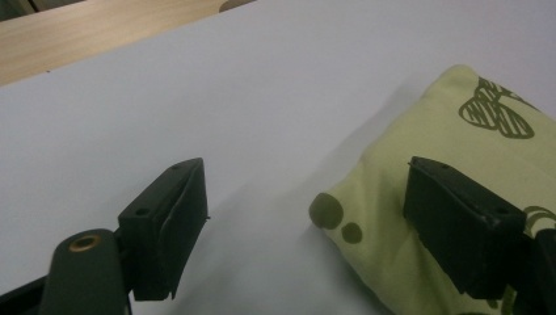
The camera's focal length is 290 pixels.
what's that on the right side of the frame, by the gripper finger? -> It's a piece of light green printed fabric, possibly a small pouch or cushion.
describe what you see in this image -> Two black gripper fingers are over a plain white surface, with a yellow-green fabric item with a dark butterfly-like print under the right finger and some light wood at the top left.
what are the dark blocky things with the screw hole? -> the gripper's fingers
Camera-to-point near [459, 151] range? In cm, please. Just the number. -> 11.2
